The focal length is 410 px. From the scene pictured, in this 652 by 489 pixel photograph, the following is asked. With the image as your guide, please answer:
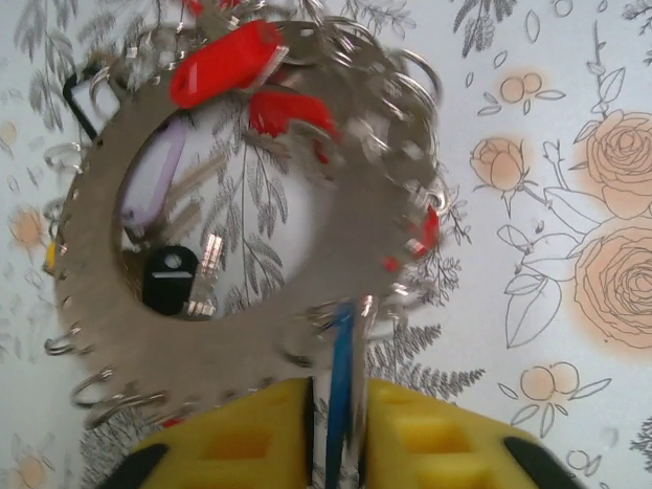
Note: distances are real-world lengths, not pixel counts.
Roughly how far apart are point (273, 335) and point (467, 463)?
0.082 meters

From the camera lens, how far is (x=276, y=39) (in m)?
0.142

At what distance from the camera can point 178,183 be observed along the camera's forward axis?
0.166 metres

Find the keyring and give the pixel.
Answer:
(250,340)

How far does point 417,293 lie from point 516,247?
3.6cm

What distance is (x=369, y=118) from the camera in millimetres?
134

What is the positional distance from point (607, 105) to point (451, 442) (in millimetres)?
122

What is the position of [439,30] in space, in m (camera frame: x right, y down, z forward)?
(0.041, -0.077, 0.147)

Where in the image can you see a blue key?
(342, 353)

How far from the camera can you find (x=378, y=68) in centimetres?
13.5

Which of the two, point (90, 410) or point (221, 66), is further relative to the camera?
point (90, 410)

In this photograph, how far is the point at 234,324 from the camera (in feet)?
0.446

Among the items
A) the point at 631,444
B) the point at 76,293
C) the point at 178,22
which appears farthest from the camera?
the point at 178,22

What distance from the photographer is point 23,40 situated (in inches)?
7.65

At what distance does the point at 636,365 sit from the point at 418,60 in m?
0.123

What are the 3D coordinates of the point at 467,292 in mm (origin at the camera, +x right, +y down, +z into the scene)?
(47, 16, 135)

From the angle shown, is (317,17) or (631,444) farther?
(317,17)

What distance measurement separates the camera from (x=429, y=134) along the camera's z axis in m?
0.133

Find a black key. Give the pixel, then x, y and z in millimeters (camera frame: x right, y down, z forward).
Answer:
(169, 276), at (-59, 12, 154)

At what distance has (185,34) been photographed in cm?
17.1
